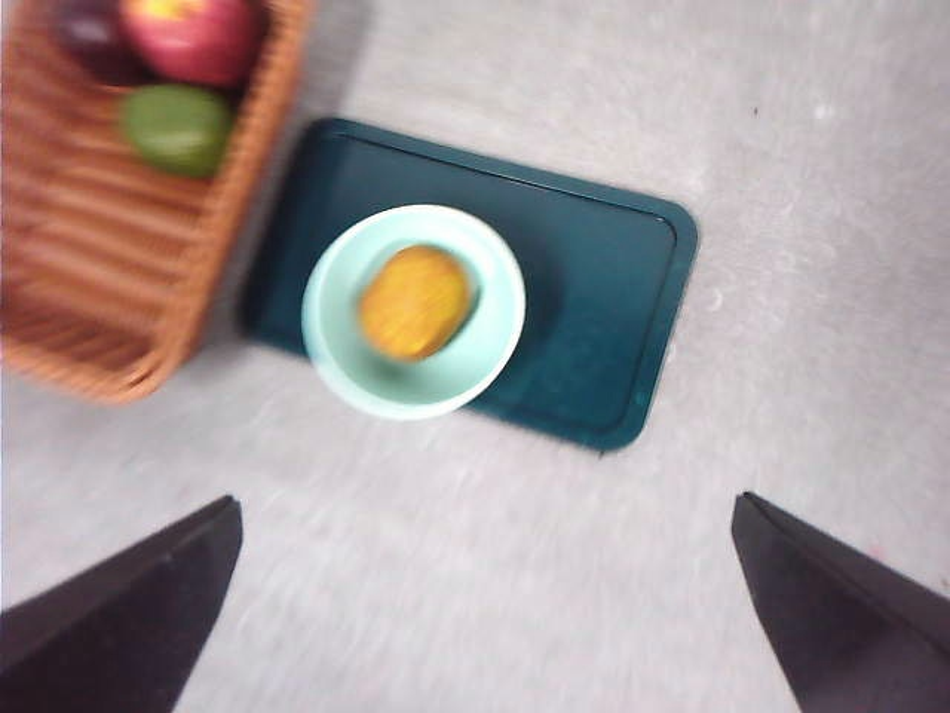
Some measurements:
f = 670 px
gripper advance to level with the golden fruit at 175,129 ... 12.6 inches
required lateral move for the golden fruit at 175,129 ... Left
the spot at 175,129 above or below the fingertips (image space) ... Above
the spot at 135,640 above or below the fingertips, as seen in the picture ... Below
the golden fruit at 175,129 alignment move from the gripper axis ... Left by 7.3 inches; up by 2.0 inches
